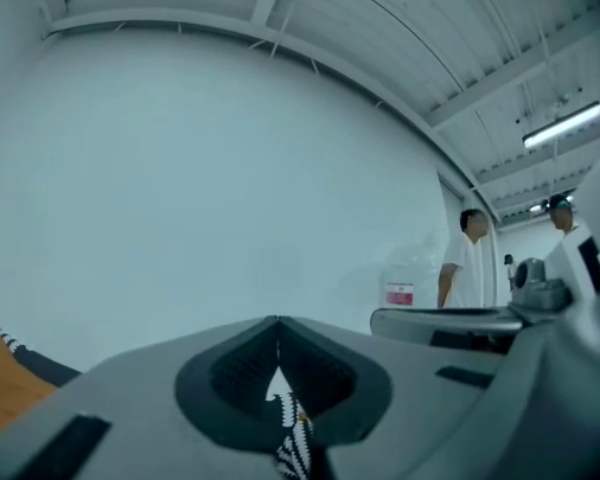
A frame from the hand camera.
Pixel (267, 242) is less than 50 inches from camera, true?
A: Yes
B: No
A

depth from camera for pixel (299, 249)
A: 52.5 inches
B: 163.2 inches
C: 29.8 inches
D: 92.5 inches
C

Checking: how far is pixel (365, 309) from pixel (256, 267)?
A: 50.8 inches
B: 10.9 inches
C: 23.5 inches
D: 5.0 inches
C

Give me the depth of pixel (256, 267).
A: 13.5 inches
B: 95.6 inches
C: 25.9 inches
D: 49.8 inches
C

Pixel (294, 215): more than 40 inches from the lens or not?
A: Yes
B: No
B

